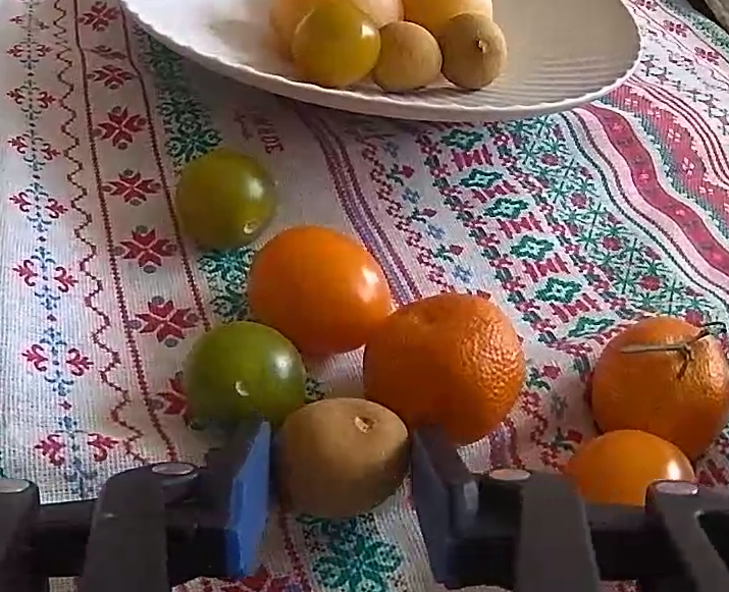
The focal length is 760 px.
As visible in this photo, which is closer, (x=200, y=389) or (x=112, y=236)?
(x=200, y=389)

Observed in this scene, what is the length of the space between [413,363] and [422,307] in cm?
1.6

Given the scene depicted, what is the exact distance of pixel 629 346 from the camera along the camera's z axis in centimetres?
17.4

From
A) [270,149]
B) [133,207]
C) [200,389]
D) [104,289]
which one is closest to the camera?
[200,389]

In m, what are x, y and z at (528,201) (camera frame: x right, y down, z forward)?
(0.056, -0.032, 0.252)

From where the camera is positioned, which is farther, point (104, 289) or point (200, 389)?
point (104, 289)

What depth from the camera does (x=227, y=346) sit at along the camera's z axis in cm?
16.9

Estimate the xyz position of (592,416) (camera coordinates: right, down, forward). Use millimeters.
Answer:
(57, 30, 184)

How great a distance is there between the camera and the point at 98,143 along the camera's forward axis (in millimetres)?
244

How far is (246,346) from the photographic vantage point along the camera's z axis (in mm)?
169

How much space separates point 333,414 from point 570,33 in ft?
0.717

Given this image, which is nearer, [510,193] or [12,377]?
[12,377]

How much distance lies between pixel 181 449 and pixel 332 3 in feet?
0.509

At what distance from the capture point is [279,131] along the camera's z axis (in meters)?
0.254

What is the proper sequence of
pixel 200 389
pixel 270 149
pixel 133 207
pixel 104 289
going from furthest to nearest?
pixel 270 149
pixel 133 207
pixel 104 289
pixel 200 389

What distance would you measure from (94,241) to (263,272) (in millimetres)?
59

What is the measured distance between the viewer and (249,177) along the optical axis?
21.2 centimetres

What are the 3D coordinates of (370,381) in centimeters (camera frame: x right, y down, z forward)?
(0.1, 2.0, 17.3)

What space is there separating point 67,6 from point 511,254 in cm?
21.7

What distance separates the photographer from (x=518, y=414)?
191 mm

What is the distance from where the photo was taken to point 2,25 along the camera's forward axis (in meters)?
0.277

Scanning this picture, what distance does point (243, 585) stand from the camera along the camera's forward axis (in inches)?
5.95

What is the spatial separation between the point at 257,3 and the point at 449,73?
9.8 cm
